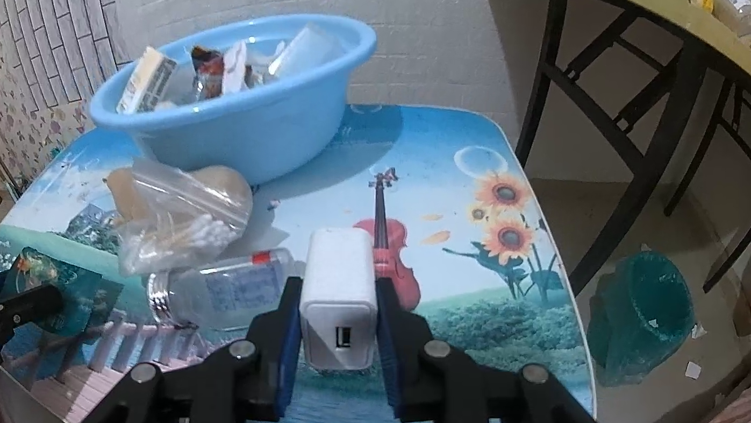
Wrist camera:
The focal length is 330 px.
Question: For a two-finger grasp, how wide is the white USB charger block @ (340, 305)? Use a full sentence.
Answer: From the image, the width of the white USB charger block @ (340, 305) is estimated at 25mm.

Question: depth from camera for the white USB charger block @ (340, 305)
Use a full sentence.
Answer: Relative to the camera, the white USB charger block @ (340, 305) sits at a depth of 103mm.

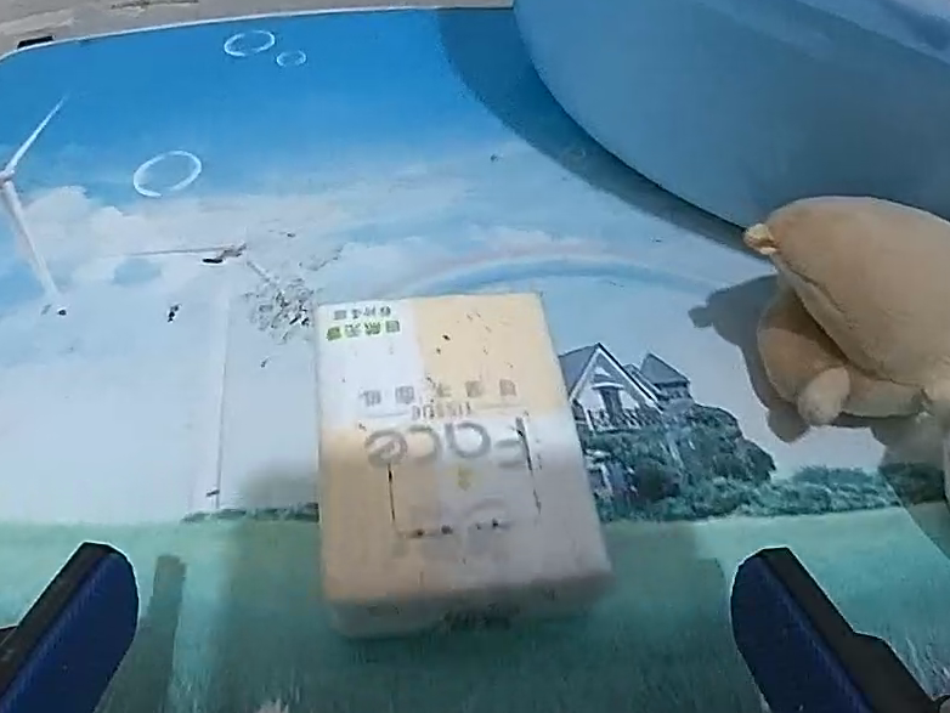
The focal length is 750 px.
Question: For a two-finger grasp, how wide is the beige tissue pack @ (451, 464)? Use a full sentence.
Answer: From the image, the width of the beige tissue pack @ (451, 464) is estimated at 46mm.

Question: depth from camera for the tan plush toy @ (876, 306)
Use a full sentence.
Answer: Relative to the camera, the tan plush toy @ (876, 306) sits at a depth of 128mm.

